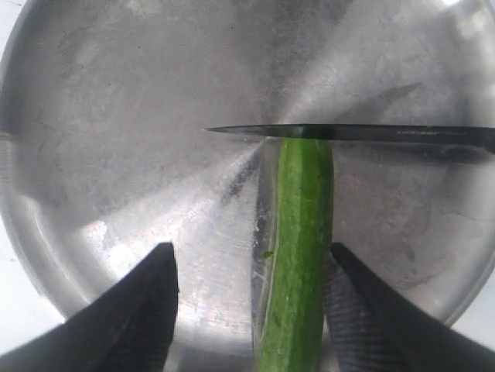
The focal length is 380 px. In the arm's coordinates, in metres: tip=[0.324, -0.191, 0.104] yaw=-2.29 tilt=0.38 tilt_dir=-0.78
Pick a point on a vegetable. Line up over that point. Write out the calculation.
Vegetable: pixel (298, 256)
Spot straight below the gripper: (245, 232)
Error right in the picture ≈ 0.020 m
Error up in the picture ≈ -0.003 m
Picture right, in the arm's axes = (cos(yaw), sin(yaw)) = (cos(-2.29), sin(-2.29)) = (-0.659, -0.752)
Picture up, in the arm's axes = (-sin(yaw), cos(yaw)) = (0.752, -0.659)
Move = error right × picture right + error up × picture up = 0.020 × (-0.659, -0.752) + (-0.003) × (0.752, -0.659) = (-0.015, -0.013) m
Goal = tip + move = (0.324, -0.191) + (-0.015, -0.013) = (0.309, -0.204) m
Length of the move = √((-0.015)² + (-0.013)²) = 0.01985 m
Already lined up (within 0.02 m)? 0.01985 < 0.02, so yes
